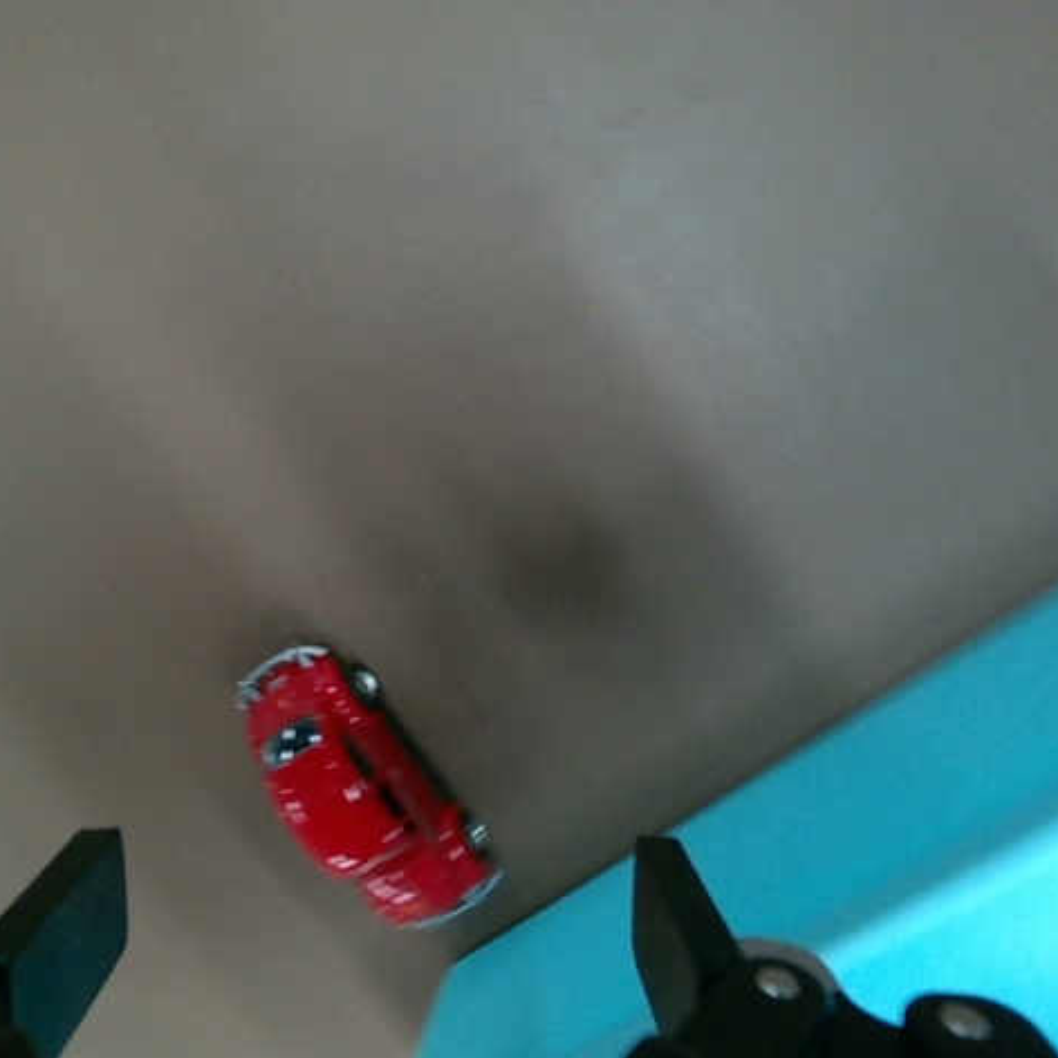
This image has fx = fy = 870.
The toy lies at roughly 0.28 m from the camera.
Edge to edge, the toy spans 0.05 m.
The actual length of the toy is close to 0.11 m.
